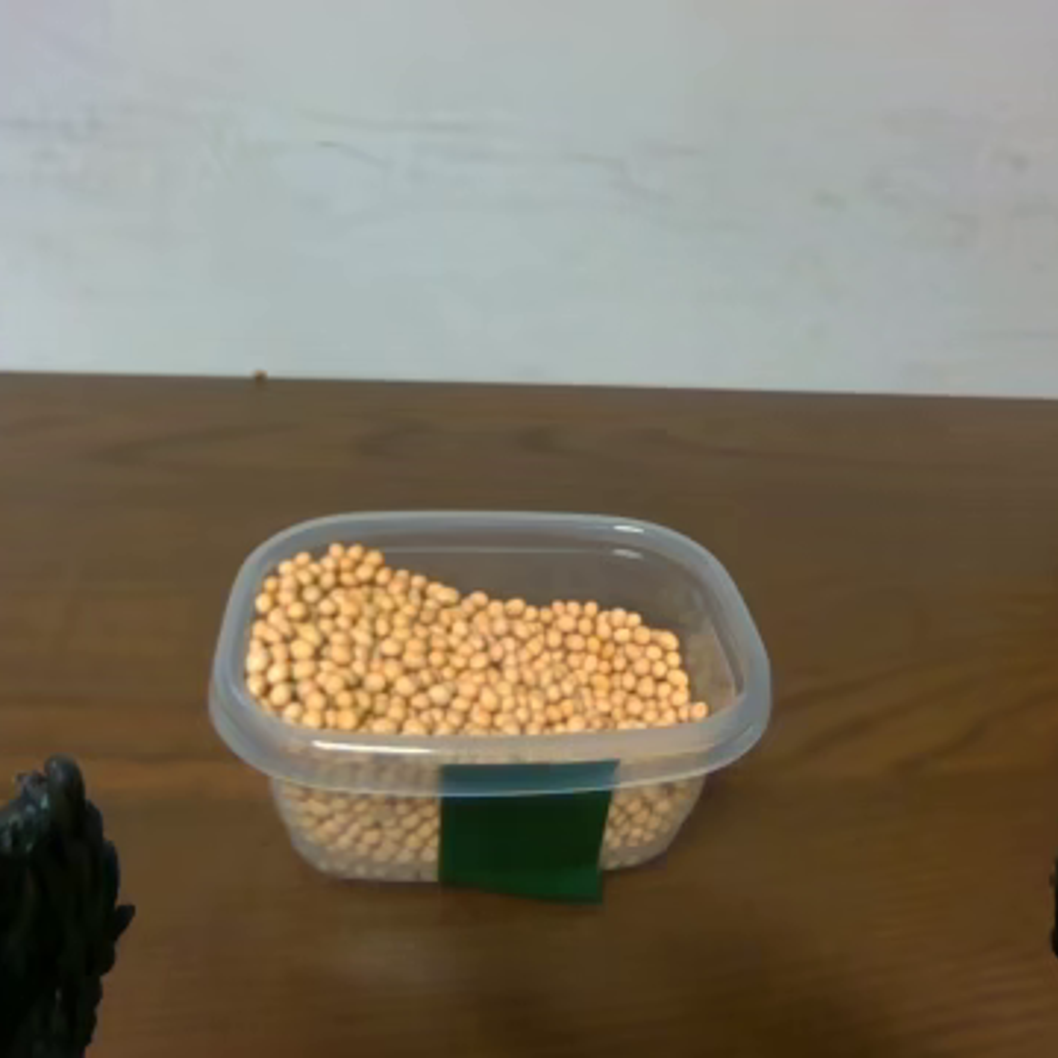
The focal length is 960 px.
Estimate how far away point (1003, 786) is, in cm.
34.7
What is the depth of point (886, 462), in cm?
57.3
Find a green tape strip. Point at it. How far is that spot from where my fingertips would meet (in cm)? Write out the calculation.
Where the fingertips would meet: pixel (562, 874), depth ≈ 9.5 cm
Green tape strip: pixel (518, 839), depth ≈ 26.7 cm
Ahead = object depth − fingertip depth = 26.7 − 9.5 = 17.2 cm
Right of the fingertips ≈ -1.3 cm
Down from the fingertips ≈ 5.4 cm
Straight-line distance = √(ahead² + right² + down²) = √(17.2² + (-1.3)² + 5.4²) = 18.1 cm
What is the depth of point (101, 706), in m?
0.338
